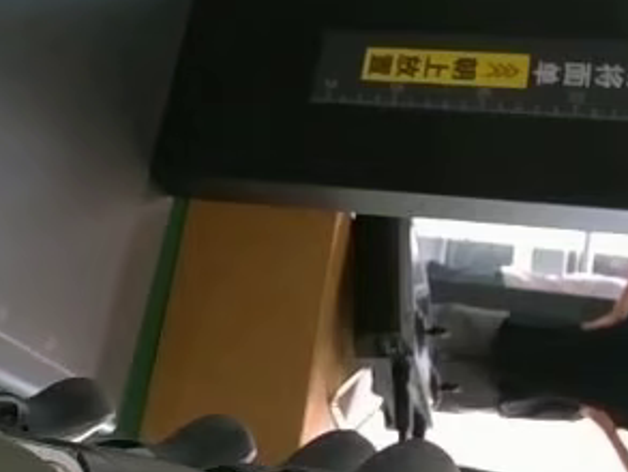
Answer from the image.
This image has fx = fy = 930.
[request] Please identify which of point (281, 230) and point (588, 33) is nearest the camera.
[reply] Checking point (281, 230) against point (588, 33), the one with less depth is point (588, 33).
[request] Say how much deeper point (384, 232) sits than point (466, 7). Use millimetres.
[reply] Subtracting the depth of point (466, 7) from that of point (384, 232) gives 154mm.
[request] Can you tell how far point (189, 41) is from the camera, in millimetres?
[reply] In this image, the depth of point (189, 41) is roughly 591mm.
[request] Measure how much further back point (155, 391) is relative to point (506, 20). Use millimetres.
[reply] The depth offset of point (155, 391) relative to point (506, 20) is 129mm.
